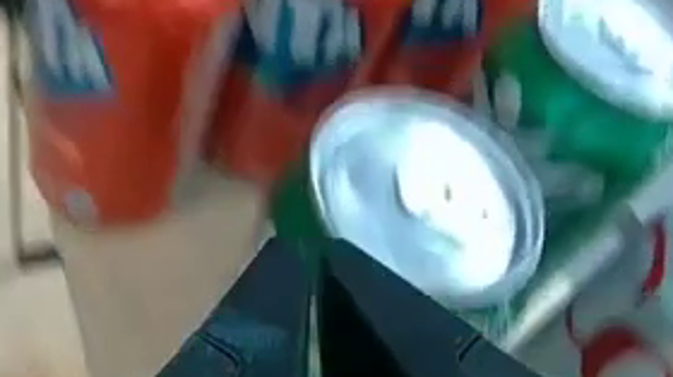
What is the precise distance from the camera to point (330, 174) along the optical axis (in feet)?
0.56

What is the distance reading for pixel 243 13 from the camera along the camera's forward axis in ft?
0.82

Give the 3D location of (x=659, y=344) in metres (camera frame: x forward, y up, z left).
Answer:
(0.197, -0.037, -0.076)

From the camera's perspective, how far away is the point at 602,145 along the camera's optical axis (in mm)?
225

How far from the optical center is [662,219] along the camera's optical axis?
20.9 centimetres

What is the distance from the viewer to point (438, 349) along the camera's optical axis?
0.247ft

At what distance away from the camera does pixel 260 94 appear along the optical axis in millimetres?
272

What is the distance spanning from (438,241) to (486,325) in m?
0.02

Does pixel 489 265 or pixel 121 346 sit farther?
pixel 121 346

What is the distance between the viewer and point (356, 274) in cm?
9.4

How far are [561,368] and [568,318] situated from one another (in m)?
0.01

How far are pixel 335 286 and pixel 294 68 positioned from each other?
176mm

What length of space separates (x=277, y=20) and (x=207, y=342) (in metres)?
0.18

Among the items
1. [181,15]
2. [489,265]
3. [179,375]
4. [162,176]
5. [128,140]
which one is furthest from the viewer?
[162,176]

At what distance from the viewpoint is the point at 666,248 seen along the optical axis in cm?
20.0

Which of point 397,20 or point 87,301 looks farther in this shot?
point 397,20

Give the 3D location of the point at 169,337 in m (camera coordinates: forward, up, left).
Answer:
(0.267, -0.051, 0.058)

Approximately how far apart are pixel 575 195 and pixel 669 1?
8.070 ft

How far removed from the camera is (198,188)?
305 millimetres

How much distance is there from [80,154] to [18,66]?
0.30 meters

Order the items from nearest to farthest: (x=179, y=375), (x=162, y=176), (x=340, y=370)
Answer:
1. (x=179, y=375)
2. (x=340, y=370)
3. (x=162, y=176)

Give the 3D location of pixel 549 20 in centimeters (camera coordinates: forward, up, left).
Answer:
(22.9, 4.9, -6.0)

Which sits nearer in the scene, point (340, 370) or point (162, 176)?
point (340, 370)
